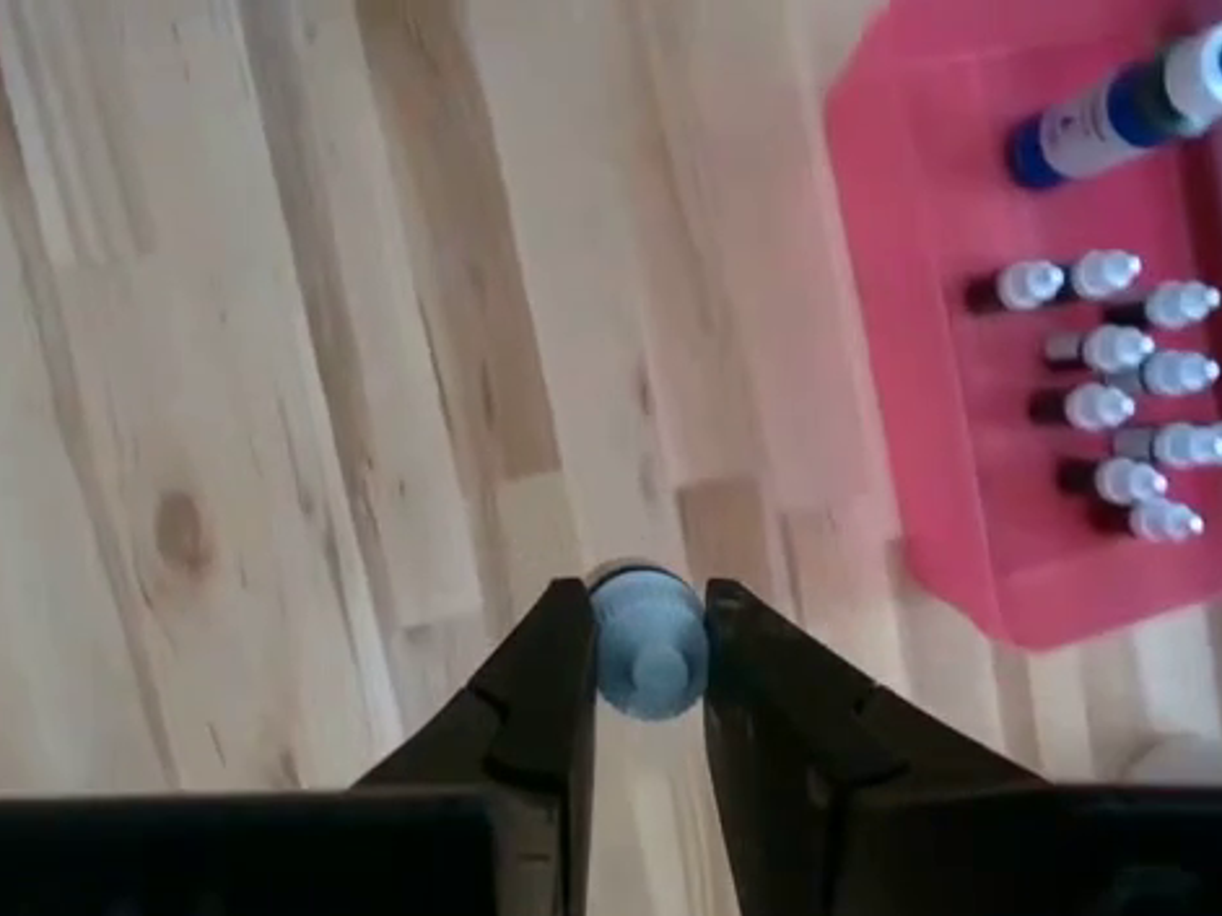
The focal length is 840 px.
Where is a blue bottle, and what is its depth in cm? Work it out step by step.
Position in the image: (1166, 99)
Edges: (1146, 60), (1183, 138)
Apparent size = sqrt((1183 - 1146)^2 + (138 - 60)^2) = 86 px
Real size: about 3.1 cm
Depth = focal length * real size / apparent size = 840 * 3.1 / 86 = 30.3 cm
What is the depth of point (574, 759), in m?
0.067
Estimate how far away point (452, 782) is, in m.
0.059
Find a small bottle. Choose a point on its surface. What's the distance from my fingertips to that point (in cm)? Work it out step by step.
Where the fingertips would meet: pixel (655, 613), depth: about 10.9 cm
Small bottle: pixel (1109, 351), depth: about 34.7 cm
Ahead = object depth - fingertip depth = 34.7 - 10.9 = 23.8 cm
Right of the fingertips: about 21.2 cm
Down from the fingertips: about -6.8 cm
Straight-line distance = sqrt(ahead^2 + right^2 + down^2) = sqrt(23.8^2 + 21.2^2 + (-6.8)^2) = 32.6 cm
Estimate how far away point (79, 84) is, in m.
0.313
